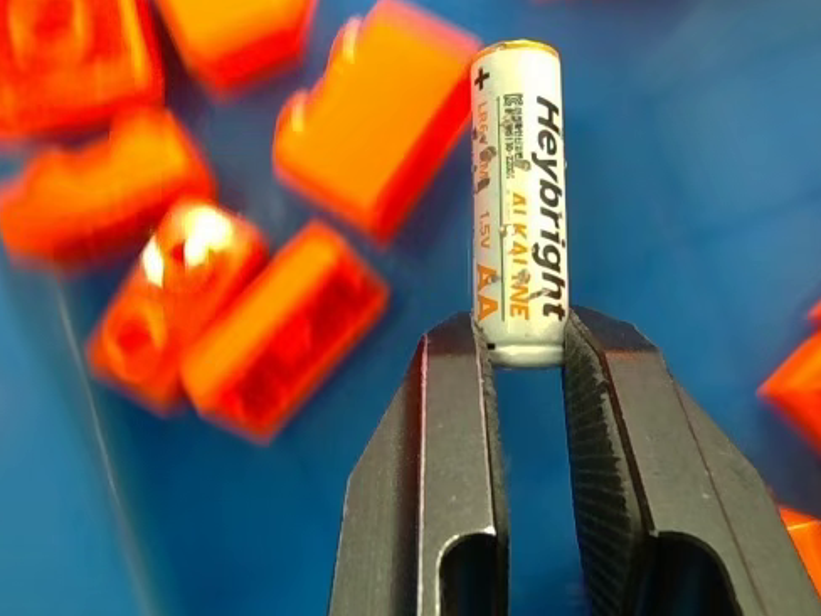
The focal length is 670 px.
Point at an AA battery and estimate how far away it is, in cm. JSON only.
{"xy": [517, 201], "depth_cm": 9.9}
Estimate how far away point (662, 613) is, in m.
0.06
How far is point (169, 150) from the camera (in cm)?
11.0
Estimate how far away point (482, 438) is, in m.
0.07
